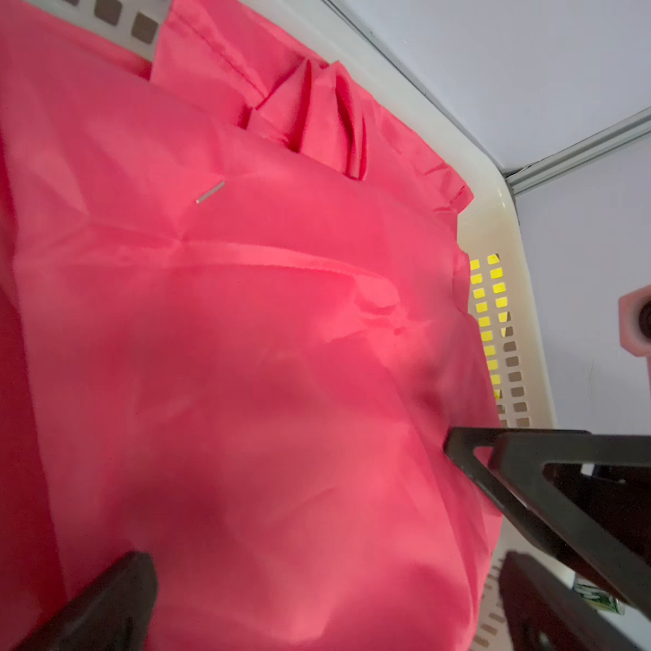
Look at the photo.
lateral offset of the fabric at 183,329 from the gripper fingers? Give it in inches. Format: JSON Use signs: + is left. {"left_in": 1.5}
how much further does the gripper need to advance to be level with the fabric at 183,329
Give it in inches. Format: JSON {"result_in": 1.1}
